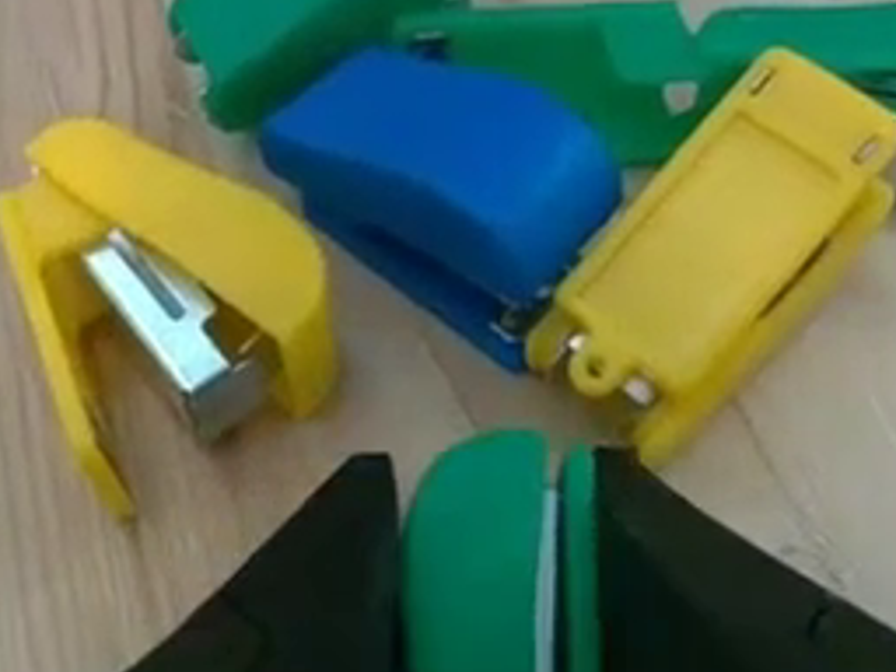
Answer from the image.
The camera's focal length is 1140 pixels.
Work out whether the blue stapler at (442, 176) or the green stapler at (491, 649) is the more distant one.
blue stapler
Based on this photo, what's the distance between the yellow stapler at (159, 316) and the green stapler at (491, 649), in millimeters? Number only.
47
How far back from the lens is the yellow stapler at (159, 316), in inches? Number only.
4.4
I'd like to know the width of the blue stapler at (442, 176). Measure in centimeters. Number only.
2.5
